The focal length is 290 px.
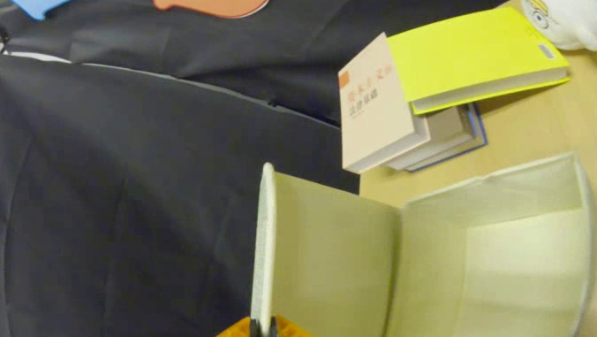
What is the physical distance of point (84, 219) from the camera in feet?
2.245

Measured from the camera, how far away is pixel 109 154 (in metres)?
0.757

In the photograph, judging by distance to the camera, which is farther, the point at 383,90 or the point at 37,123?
the point at 37,123

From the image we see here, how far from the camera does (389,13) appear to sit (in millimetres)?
504

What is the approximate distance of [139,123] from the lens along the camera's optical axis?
31.12 inches

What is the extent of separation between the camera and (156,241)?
2.493ft

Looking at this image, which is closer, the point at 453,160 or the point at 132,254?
the point at 453,160

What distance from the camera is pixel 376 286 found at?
0.214 metres

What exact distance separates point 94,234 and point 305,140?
770mm

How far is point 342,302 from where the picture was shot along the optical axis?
0.187 m

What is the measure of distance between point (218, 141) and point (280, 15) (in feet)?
1.558

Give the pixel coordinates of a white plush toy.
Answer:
(564, 7)

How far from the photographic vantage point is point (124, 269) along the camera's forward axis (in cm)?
69.3

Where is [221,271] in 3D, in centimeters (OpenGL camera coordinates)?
(-23.7, -36.8, -81.0)

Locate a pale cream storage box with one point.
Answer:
(511,272)

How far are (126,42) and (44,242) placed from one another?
0.776m

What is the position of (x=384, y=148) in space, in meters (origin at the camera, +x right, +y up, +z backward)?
(0.136, 0.039, -0.435)

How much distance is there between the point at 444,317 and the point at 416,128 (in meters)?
0.289

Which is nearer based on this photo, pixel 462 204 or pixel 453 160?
pixel 462 204
